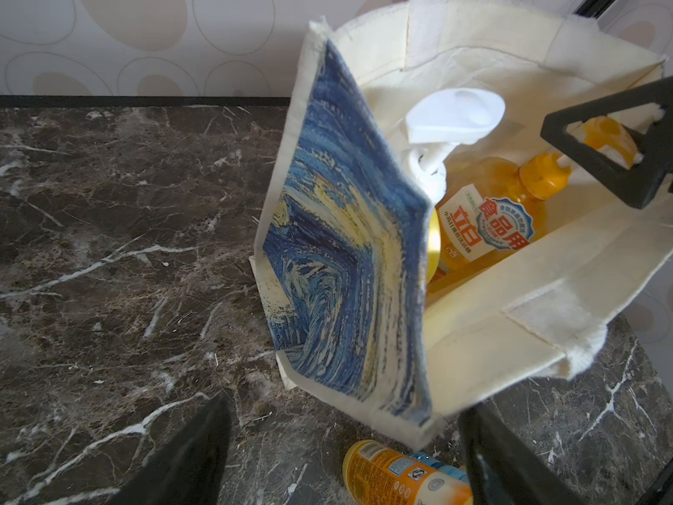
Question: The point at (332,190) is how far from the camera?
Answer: 0.148 metres.

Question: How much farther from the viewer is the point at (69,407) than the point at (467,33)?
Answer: 0.084 metres more distance.

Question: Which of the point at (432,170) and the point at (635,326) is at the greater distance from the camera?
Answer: The point at (635,326) sits farther back.

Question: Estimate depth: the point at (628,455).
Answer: Approximately 0.424 metres.

